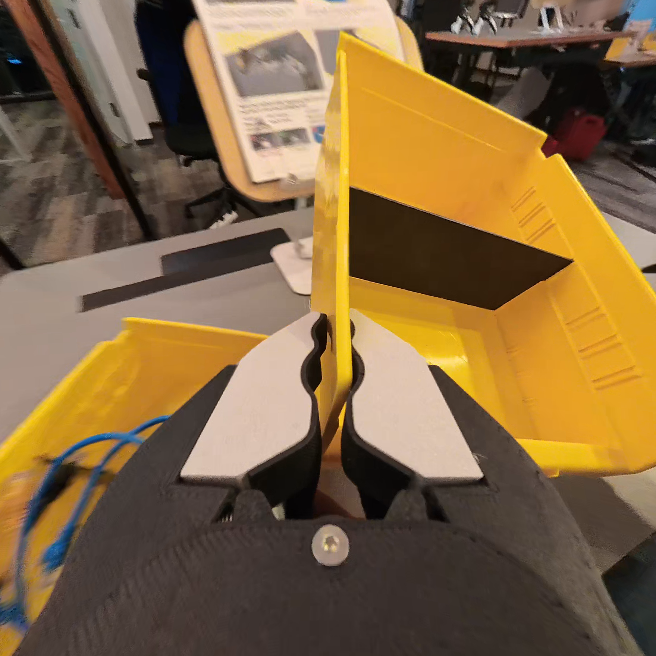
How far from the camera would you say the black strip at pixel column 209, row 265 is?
Roughly 58.1 cm.
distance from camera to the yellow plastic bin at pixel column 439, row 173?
Estimated at 30.7 cm.
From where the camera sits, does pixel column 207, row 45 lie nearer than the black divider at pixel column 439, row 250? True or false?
False
